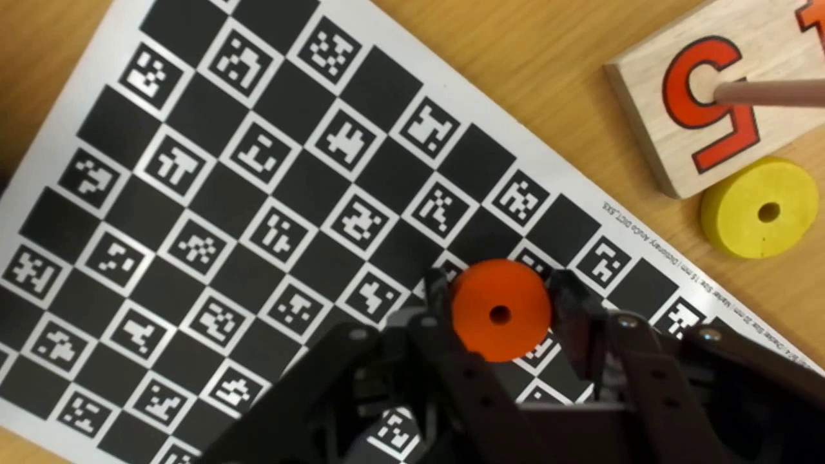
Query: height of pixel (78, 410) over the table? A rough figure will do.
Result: It's 2 centimeters up.
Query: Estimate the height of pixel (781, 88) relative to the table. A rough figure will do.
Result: Its height is 4 centimeters.
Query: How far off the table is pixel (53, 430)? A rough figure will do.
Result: It's 2 centimeters up.
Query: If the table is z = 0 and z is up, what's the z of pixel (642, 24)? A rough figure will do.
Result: Its height is 0 centimeters.
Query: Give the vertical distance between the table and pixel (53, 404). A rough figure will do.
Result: It's 2 centimeters up.
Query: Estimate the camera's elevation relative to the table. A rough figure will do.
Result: It's 17 centimeters up.
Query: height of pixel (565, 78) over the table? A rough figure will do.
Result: It's 0 centimeters up.
